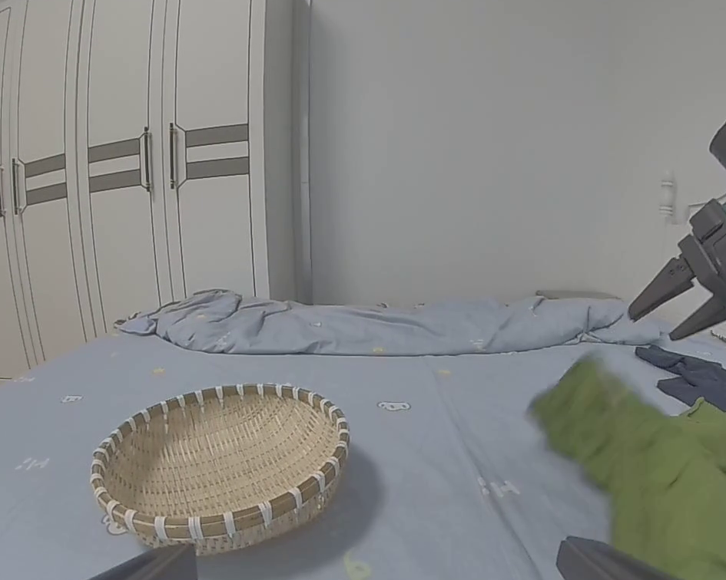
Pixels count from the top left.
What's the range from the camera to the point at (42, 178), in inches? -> about 55 inches
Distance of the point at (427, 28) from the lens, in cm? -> about 176 centimeters
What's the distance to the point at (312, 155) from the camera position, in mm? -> about 1860 millimeters
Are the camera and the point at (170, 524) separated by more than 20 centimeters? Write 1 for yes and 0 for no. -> 1
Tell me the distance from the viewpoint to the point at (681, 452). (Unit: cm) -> about 27 centimeters
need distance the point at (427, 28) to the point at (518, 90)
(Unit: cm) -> about 52 centimeters
